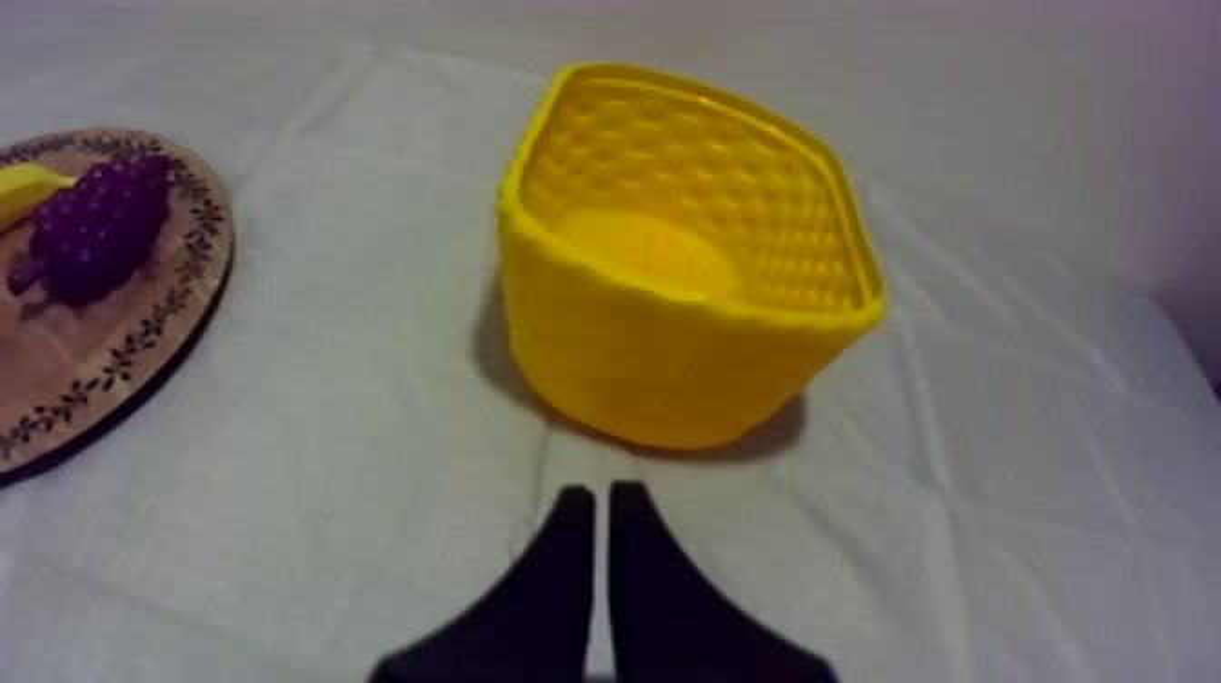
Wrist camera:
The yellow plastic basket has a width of 160 millimeters.
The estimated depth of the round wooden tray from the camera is 264 millimeters.
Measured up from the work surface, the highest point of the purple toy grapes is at 49 millimeters.
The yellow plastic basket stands 106 millimeters high.
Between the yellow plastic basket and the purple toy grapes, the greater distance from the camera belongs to the yellow plastic basket.
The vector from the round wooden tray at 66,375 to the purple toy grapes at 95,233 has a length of 77 millimeters.
